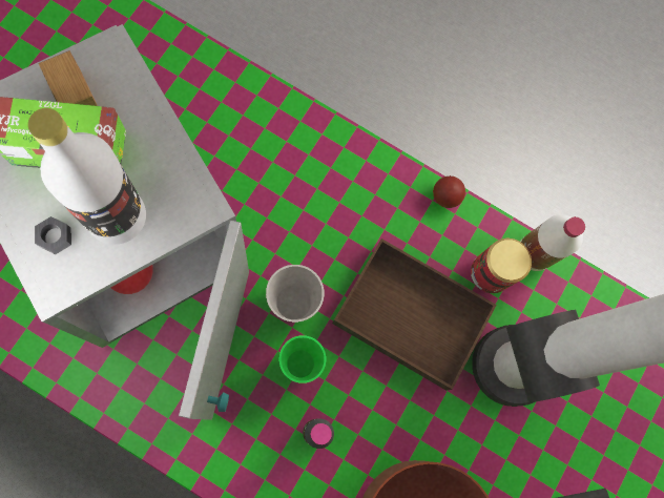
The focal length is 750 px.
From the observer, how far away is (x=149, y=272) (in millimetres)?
1204

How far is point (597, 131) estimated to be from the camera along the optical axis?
2177mm

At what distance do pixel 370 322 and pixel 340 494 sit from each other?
0.931ft

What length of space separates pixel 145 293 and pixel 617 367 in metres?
0.737

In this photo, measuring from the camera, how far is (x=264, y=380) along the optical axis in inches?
48.88

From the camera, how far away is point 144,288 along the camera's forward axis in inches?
49.05

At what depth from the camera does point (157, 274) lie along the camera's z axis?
4.109 ft

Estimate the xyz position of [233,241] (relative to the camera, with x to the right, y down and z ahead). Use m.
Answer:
(-0.125, -0.010, 0.954)

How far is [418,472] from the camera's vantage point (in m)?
1.223

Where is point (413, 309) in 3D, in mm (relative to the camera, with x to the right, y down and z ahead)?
(140, 104, 1284)

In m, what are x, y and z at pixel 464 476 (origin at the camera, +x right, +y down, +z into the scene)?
(0.202, 0.345, 1.136)

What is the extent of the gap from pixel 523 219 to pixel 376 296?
95.1cm

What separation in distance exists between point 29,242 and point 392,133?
4.436 feet

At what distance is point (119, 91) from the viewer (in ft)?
3.241

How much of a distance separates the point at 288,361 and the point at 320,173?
1.105 feet

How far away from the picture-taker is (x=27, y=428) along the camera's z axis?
4.571 ft

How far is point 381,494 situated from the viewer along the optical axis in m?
1.211

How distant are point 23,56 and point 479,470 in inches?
42.23
